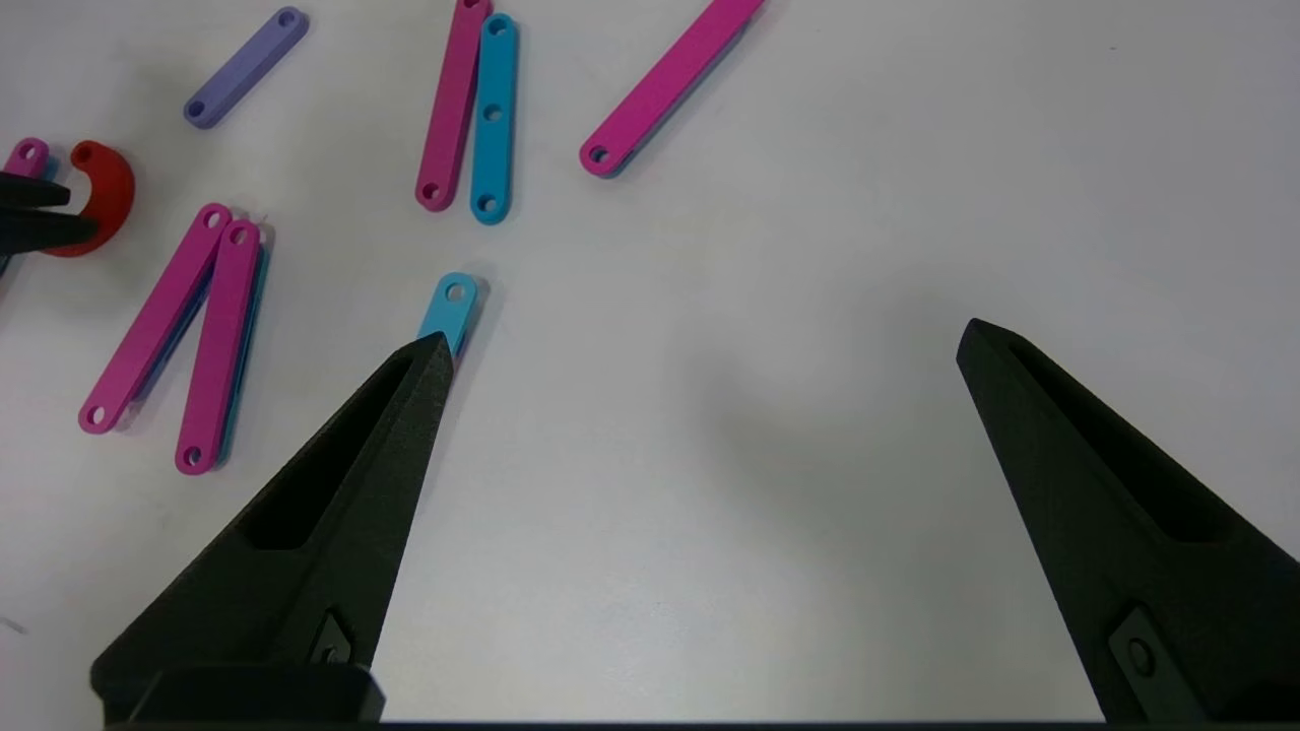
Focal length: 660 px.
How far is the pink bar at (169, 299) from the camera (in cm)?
32.2
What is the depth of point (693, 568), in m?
0.278
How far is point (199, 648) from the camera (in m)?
0.066
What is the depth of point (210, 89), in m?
0.365
